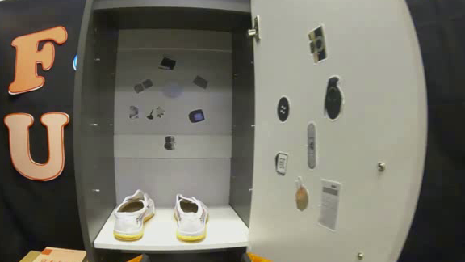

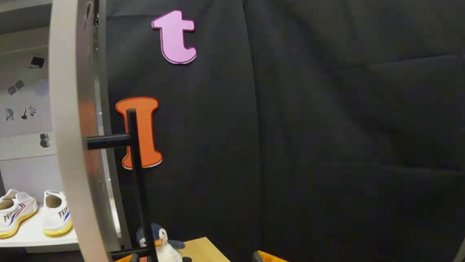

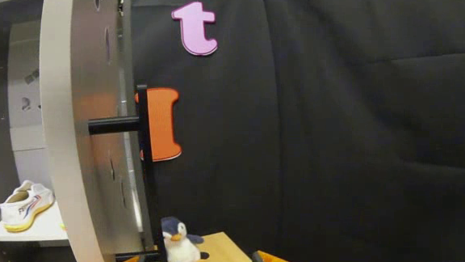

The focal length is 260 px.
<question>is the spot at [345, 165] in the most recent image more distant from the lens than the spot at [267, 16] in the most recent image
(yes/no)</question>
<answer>No</answer>
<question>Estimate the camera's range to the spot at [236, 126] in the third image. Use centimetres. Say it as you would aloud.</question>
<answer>One hundred twenty-one centimetres</answer>
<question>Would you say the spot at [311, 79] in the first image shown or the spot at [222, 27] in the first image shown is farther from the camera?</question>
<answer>The spot at [222, 27] in the first image shown</answer>
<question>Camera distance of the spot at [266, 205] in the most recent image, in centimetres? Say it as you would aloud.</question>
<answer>One hundred thirty centimetres</answer>
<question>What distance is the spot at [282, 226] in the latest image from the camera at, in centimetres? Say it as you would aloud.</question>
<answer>One hundred thirty-four centimetres</answer>
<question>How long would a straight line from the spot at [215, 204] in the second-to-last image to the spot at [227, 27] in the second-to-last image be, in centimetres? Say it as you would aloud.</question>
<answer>One hundred one centimetres</answer>
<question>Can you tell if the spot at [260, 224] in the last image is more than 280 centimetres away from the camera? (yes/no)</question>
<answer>No</answer>
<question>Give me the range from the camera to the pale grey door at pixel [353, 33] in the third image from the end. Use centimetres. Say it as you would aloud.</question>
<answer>Twenty-four centimetres</answer>
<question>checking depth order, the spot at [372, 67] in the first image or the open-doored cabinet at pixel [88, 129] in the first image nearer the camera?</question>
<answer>The spot at [372, 67] in the first image</answer>
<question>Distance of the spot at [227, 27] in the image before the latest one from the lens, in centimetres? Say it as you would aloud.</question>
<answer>One hundred twenty-four centimetres</answer>
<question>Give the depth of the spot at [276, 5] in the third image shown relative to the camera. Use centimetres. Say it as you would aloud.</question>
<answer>One hundred twenty centimetres</answer>
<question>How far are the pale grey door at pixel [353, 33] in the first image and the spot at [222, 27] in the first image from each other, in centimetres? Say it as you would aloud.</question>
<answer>Sixty centimetres</answer>
